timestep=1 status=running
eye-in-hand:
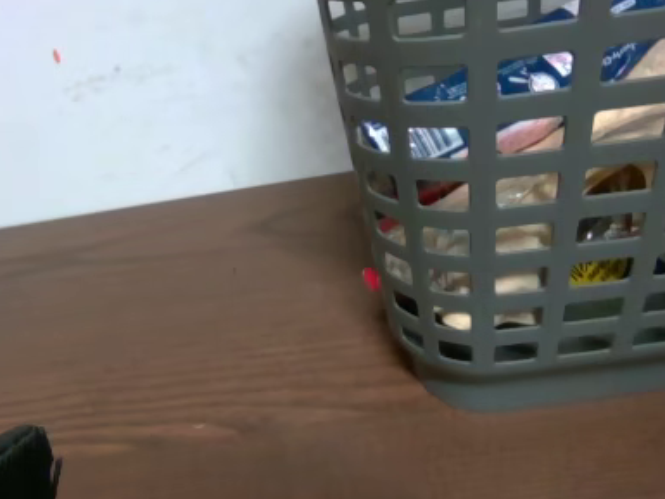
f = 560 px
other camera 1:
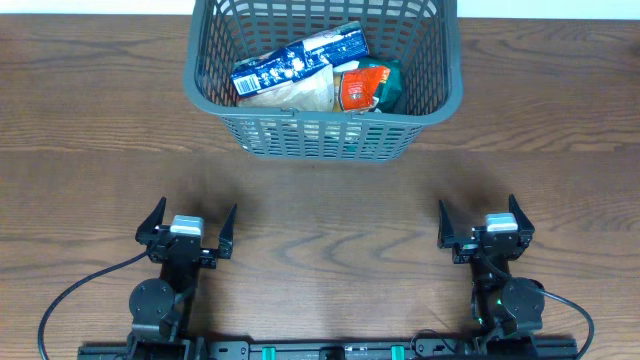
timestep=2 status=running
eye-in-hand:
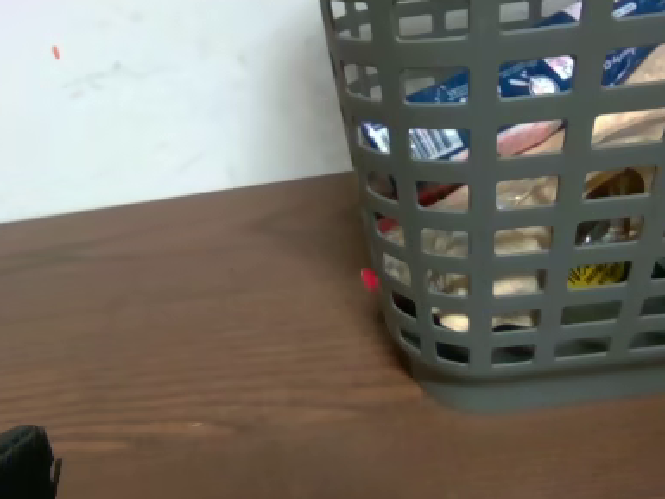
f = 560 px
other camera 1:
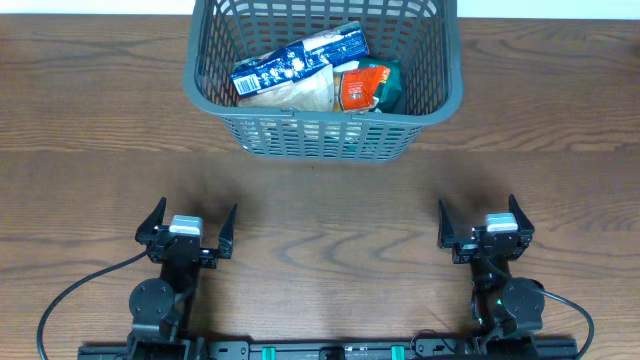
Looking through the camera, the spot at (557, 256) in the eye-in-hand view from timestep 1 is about 23.7 cm away.
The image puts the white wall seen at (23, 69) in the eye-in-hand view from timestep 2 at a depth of 55.1 cm.
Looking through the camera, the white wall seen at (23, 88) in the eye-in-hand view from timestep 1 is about 55.9 cm away.
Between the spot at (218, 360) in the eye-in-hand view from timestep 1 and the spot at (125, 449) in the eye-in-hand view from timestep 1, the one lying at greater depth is the spot at (218, 360) in the eye-in-hand view from timestep 1.
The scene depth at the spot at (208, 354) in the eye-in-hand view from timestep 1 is 38.2 cm.
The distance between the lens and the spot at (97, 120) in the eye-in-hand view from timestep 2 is 58.0 cm.
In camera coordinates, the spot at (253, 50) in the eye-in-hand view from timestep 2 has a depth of 56.0 cm.
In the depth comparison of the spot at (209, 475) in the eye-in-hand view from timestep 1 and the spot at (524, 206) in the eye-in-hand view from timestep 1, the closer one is the spot at (524, 206) in the eye-in-hand view from timestep 1.
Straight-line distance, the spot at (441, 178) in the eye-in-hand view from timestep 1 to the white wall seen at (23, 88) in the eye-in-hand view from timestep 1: 51.0 cm.
